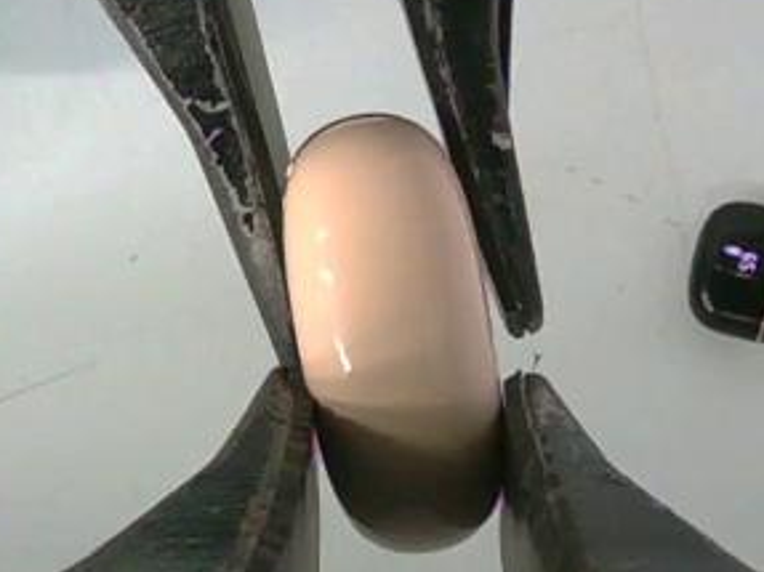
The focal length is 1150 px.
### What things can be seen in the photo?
A glossy beige object held between dark gripper jaws, and a small black device with a lit display on a white surface.

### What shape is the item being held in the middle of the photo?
It is an elongated, rounded shape, like a pill or oval.

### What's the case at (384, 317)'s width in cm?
About 2.2 centimeters.

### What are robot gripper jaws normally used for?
Grasping and holding objects

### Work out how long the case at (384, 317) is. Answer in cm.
About 5.2 centimeters.

